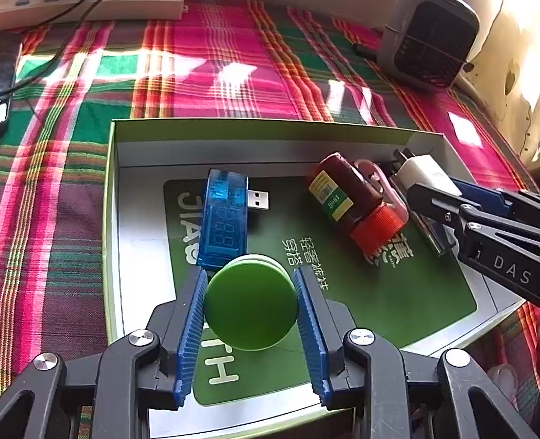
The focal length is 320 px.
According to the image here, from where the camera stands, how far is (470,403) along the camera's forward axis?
5.3cm

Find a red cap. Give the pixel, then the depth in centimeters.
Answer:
(378,230), 16.5 centimeters

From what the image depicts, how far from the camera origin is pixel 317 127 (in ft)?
0.622

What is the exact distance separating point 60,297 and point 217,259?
0.078 m

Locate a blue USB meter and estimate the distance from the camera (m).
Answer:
(226, 220), 0.153 m

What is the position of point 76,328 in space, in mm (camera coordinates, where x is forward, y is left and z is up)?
(118, 84, -50)

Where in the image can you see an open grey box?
(274, 126)

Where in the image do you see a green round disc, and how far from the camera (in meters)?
(252,311), 0.107 meters

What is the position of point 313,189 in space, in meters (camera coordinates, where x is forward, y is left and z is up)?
(0.181, -0.025, 0.017)

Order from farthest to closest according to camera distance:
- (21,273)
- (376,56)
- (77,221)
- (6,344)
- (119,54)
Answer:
(376,56)
(119,54)
(77,221)
(21,273)
(6,344)

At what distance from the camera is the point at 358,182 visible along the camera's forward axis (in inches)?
6.71

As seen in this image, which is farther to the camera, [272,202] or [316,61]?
[316,61]

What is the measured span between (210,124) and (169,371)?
0.130 meters

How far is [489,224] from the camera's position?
14.1 centimetres

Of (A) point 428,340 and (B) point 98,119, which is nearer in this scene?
(A) point 428,340

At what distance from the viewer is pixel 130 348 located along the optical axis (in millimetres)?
72

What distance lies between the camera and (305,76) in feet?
0.964

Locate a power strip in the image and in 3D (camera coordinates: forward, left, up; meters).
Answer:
(80, 7), at (0.245, 0.201, 0.224)

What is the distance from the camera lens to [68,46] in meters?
0.227

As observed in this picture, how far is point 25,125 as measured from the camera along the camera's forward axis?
0.167 meters

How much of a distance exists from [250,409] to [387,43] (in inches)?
15.22

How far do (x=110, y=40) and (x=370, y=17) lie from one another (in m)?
0.426
